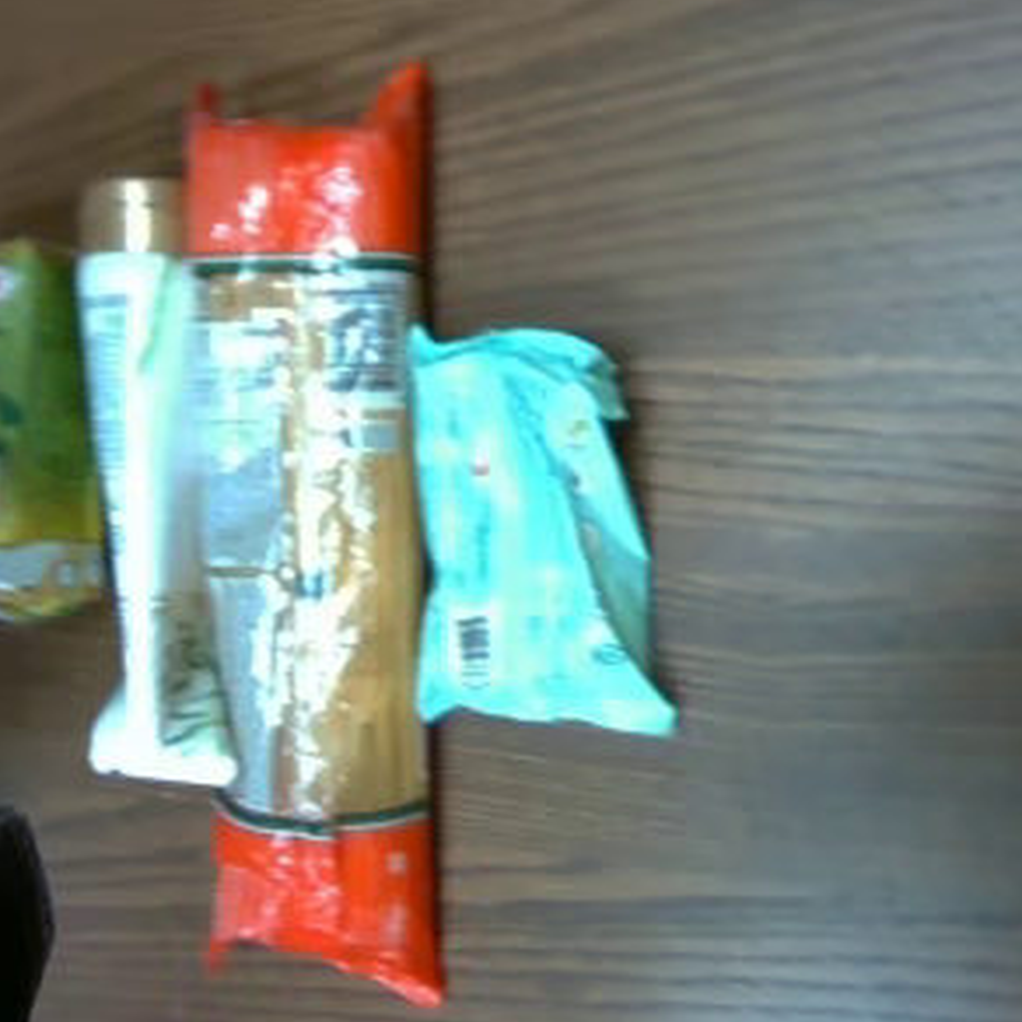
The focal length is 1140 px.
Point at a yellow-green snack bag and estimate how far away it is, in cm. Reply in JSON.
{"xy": [22, 572], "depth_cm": 39.5}
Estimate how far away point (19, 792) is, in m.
0.457
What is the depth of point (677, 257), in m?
0.363
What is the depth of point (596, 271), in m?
0.371
